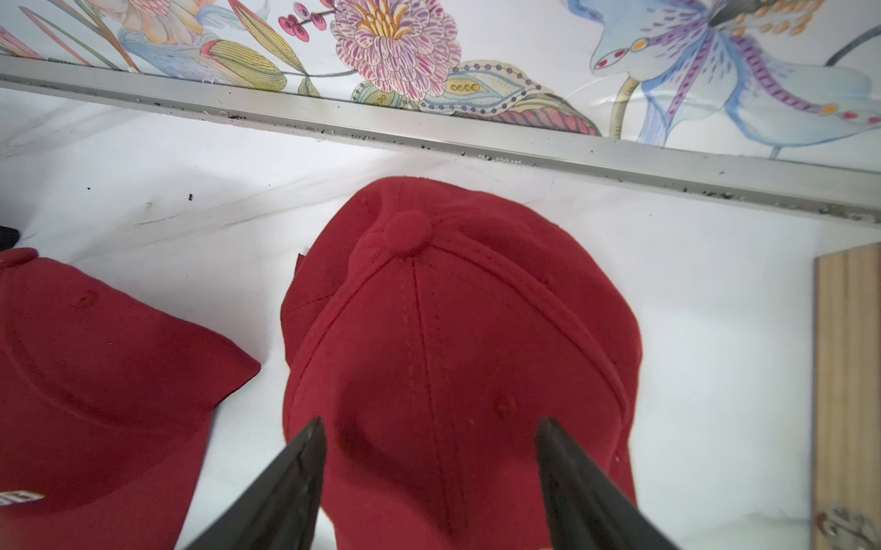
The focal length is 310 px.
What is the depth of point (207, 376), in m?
0.180
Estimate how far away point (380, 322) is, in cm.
9.8
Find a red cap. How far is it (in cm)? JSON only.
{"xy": [460, 327], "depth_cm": 9.6}
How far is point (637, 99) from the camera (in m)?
0.194
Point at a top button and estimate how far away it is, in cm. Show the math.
Pixel: (408, 230)
Endpoints: (389, 249), (425, 216)
Apparent size = √((425 - 389)² + (249 - 216)²) = 49 px
Physical size ≈ 1.6 cm
Distance from the camera = focal length · physical size / apparent size = 310 · 1.6 / 49 = 10.1 cm
